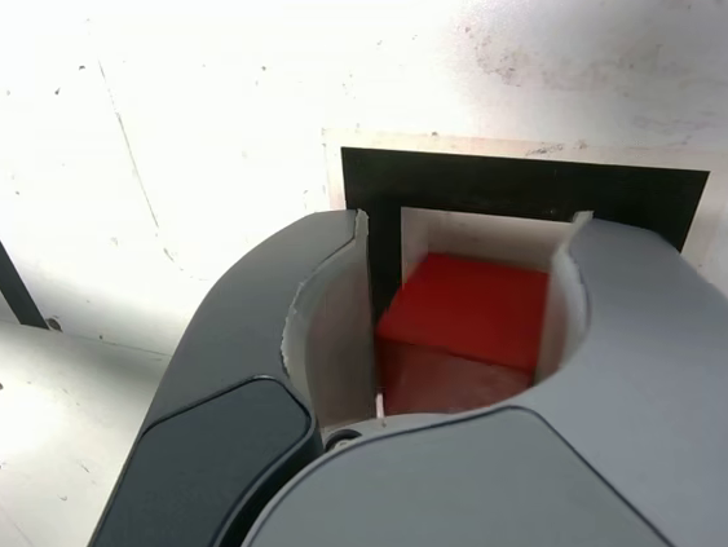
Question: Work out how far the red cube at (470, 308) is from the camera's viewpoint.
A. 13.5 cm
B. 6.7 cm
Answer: A

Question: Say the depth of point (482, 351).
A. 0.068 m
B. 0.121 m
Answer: B

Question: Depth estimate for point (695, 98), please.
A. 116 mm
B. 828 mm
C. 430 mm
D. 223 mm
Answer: A

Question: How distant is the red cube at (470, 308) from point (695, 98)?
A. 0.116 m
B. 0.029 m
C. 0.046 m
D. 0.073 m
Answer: D

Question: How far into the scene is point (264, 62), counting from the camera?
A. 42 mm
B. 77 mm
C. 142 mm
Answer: C

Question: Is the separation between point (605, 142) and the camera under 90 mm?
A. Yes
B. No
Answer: B

